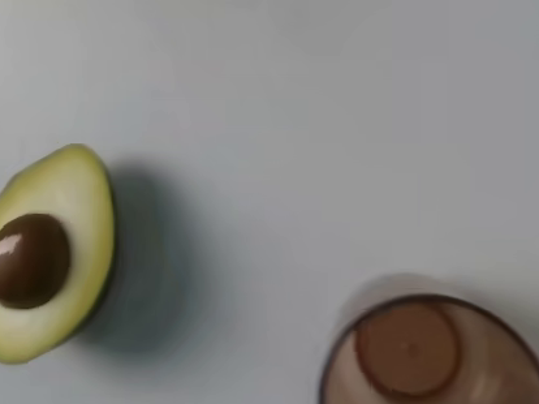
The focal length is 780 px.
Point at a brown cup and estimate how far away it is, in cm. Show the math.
Position in the image: (423, 362)
Edges: (330, 355), (534, 355)
Size in the image = 534 - 330 = 204 px
Physical size ≈ 5.9 cm
Distance = focal length · physical size / size in the image = 780 · 5.9 / 204 = 22.6 cm
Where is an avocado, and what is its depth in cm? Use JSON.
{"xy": [41, 246], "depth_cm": 30.2}
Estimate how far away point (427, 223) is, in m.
0.332
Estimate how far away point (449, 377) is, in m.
0.235
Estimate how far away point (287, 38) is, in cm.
35.0
